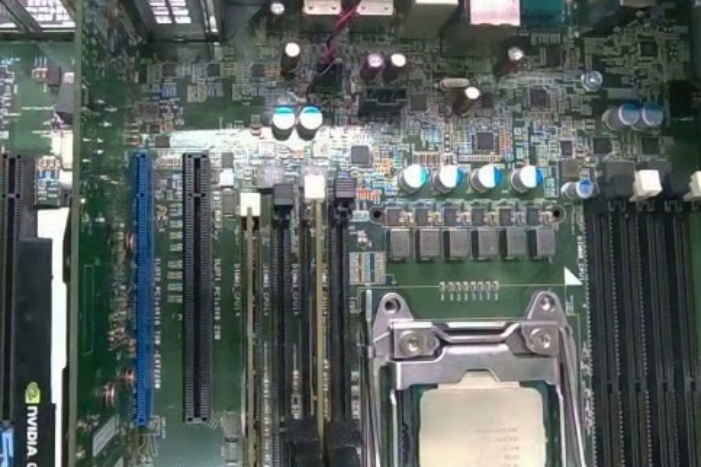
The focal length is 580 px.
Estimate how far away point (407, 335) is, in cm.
19.5
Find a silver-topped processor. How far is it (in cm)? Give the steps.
Pixel: (485, 437)
Endpoints: (418, 439), (547, 436)
Size in pixels = sqrt((547 - 418)**2 + (439 - 436)**2) = 129 px
True size ~ 4.4 cm
Distance from the camera = focal length * true size / size in pixels = 580 * 4.4 / 129 = 19.8 cm
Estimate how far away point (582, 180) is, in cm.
20.0
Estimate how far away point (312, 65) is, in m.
0.206
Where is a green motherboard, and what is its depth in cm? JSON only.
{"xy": [463, 160], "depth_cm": 20.6}
